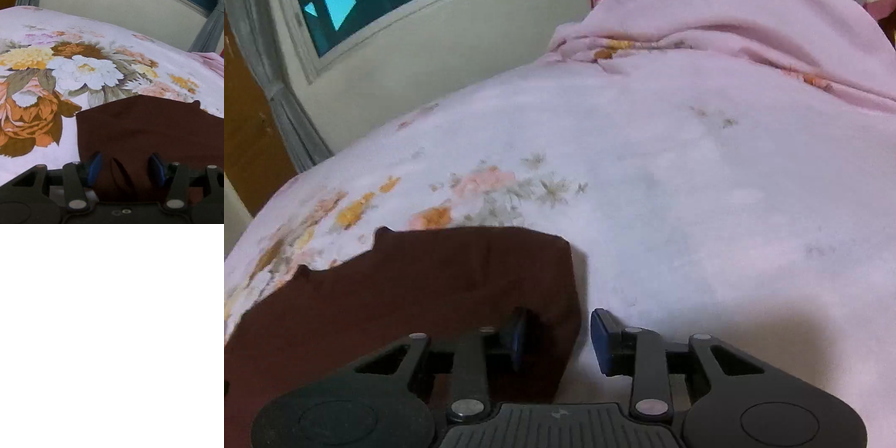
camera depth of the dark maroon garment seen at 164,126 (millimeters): 193
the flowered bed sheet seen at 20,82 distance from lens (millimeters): 190
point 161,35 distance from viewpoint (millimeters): 1451
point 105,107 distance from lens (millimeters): 192
